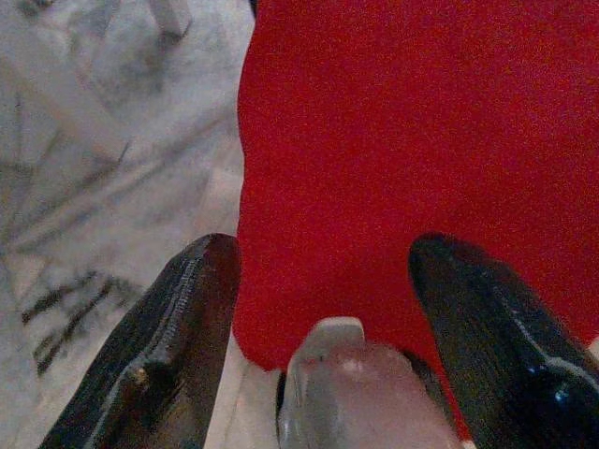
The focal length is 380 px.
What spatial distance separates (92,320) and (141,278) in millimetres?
92

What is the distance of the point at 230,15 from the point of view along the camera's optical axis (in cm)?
74.4

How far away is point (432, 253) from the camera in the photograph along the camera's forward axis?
93mm

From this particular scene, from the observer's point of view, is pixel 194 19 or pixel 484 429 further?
pixel 194 19

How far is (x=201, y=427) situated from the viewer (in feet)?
0.24

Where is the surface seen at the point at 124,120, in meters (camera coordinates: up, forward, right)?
(0.185, 0.675, -0.323)

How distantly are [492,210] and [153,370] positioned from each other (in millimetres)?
216

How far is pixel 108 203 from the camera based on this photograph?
624 mm

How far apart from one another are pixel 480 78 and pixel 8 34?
461mm

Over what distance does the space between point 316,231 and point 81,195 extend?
0.51 metres

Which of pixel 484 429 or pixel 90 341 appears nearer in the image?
pixel 484 429

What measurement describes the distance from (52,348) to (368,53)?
0.60 metres

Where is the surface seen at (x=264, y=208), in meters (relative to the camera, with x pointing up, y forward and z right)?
(0.013, 0.325, -0.035)

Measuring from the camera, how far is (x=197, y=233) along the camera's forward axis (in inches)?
23.80

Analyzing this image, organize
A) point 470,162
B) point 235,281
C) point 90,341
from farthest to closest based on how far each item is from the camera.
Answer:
point 90,341
point 470,162
point 235,281

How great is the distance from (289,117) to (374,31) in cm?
7.8

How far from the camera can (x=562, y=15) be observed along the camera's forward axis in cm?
15.9

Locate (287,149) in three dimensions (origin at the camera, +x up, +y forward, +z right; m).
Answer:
(0.052, 0.267, -0.012)

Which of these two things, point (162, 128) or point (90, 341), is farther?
point (162, 128)

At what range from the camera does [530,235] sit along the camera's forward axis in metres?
0.23

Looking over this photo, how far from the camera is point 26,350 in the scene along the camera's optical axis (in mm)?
553

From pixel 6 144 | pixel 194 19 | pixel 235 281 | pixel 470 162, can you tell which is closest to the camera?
pixel 235 281

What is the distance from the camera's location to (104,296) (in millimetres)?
576
